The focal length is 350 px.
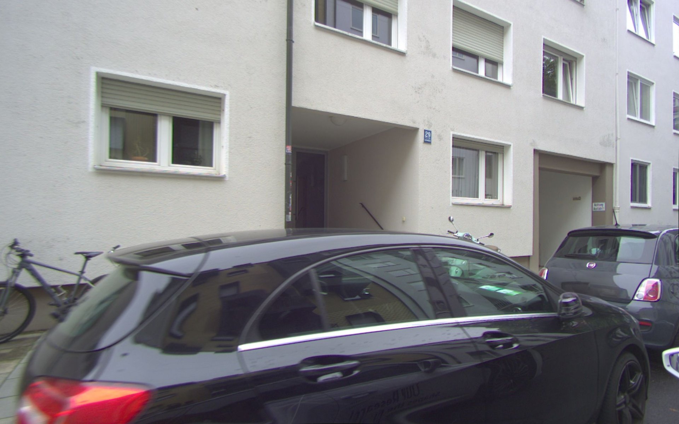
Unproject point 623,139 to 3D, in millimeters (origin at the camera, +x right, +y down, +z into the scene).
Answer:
(9175, -2375, 11362)

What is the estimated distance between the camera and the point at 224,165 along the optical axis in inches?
205

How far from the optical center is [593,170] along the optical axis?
35.1ft

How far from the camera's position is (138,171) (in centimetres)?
463

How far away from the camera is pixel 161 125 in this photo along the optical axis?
4.97 meters

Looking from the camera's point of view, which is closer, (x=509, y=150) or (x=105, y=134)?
(x=105, y=134)

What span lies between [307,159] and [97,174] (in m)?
7.56

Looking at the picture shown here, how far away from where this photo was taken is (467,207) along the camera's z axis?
7.71 meters

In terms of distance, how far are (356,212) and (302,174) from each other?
400cm

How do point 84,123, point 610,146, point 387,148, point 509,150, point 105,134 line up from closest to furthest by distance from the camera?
point 84,123, point 105,134, point 387,148, point 509,150, point 610,146

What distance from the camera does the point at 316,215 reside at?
36.7 feet

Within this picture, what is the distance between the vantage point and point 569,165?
10.1m

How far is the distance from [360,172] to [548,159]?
210 inches

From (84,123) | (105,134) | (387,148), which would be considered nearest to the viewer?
(84,123)

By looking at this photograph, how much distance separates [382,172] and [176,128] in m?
4.62

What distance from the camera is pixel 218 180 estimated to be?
16.9 ft

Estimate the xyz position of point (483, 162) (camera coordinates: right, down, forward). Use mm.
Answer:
(3592, -1270, 8847)

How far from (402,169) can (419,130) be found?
83 centimetres

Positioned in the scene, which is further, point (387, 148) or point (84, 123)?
point (387, 148)

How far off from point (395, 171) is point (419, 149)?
0.71m

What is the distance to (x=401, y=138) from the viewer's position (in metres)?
7.36

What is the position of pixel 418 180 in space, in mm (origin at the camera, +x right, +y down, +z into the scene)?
(1538, -656, 6990)

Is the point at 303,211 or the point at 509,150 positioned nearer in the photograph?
the point at 509,150
